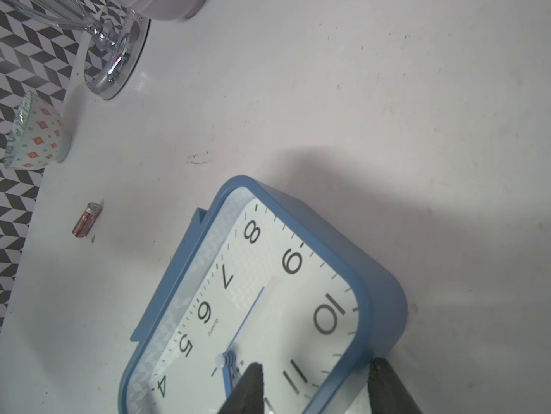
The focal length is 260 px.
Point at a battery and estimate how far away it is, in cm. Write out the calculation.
Position in the image: (86, 219)
Endpoints: (77, 237), (97, 203)
Size in pixels = sqrt((97 - 77)**2 + (237 - 203)**2) = 39 px
True size ~ 4.7 cm
Distance = focal length * true size / size in pixels = 260 * 4.7 / 39 = 31.3 cm
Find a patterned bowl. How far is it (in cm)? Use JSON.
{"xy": [33, 139], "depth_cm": 37.7}
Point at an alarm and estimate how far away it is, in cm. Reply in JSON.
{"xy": [272, 290], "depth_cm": 12.5}
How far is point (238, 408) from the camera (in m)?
0.068
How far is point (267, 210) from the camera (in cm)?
13.4
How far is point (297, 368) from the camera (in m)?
0.112
